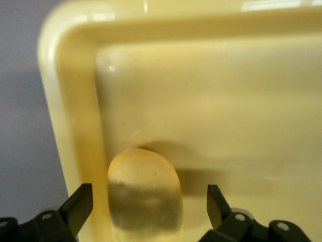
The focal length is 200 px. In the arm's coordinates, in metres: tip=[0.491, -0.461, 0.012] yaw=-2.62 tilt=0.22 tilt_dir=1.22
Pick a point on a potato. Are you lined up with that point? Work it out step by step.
Potato: pixel (145, 194)
Going straight down, the gripper lands at: (150, 197)
Offset right in the picture ≈ 0.001 m
Offset up in the picture ≈ 0.013 m
Picture right, in the arm's axes = (cos(yaw), sin(yaw)) = (cos(-2.62), sin(-2.62)) = (-0.867, -0.498)
Picture up, in the arm's axes = (-sin(yaw), cos(yaw)) = (0.498, -0.867)
Move = offset right × picture right + offset up × picture up = 0.001 × (-0.867, -0.498) + 0.013 × (0.498, -0.867) = (0.006, -0.012) m
Goal = tip + move = (0.491, -0.461) + (0.006, -0.012) = (0.497, -0.473) m
Distance to move = √(0.006² + (-0.012)²) = 0.013 m
Lined up (within 0.02 m)? 0.013 < 0.02, so yes
